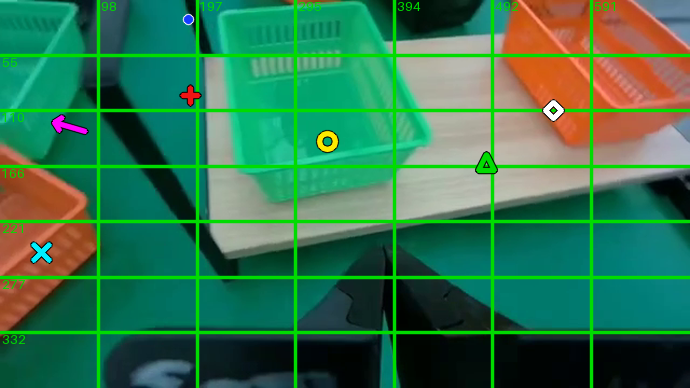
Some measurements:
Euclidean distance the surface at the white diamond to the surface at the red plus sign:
337 mm
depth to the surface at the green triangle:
280 mm
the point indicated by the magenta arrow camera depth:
296 mm
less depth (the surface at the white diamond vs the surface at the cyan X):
The surface at the cyan X
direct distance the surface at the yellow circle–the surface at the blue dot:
278 mm
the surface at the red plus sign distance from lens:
348 mm
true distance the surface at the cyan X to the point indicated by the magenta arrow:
150 mm
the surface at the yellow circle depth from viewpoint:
275 mm
